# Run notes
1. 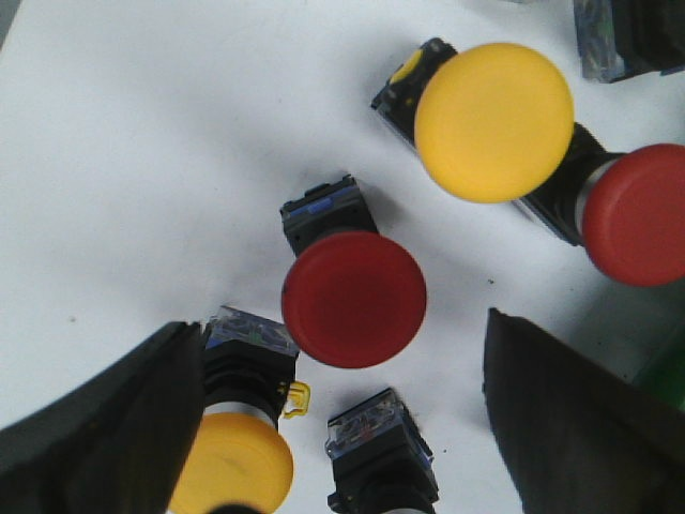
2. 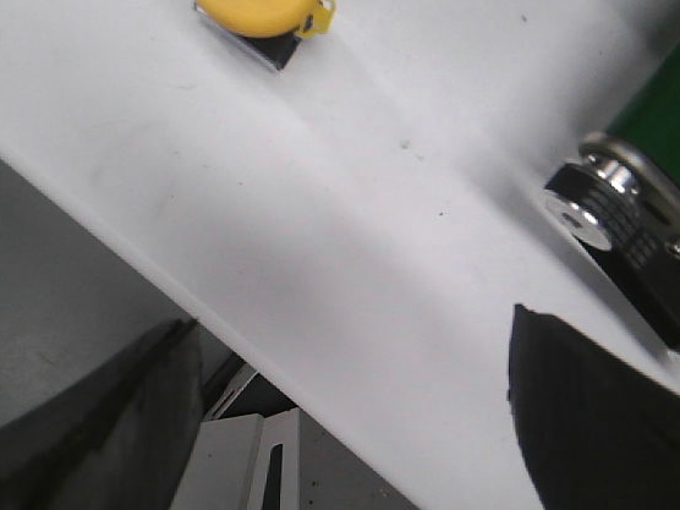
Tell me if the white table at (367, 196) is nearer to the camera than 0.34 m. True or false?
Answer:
true
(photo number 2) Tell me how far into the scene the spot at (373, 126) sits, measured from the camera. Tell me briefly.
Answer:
About 0.241 m from the camera.
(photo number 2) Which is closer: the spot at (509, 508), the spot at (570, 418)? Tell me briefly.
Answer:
Should be the spot at (570, 418).
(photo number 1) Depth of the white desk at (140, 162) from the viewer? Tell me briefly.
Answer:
Roughly 0.196 m from the viewpoint.
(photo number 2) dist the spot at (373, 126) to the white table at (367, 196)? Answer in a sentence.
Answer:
My estimate is 0.028 m.
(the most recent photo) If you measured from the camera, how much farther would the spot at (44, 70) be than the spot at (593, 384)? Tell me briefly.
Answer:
by 0.132 m
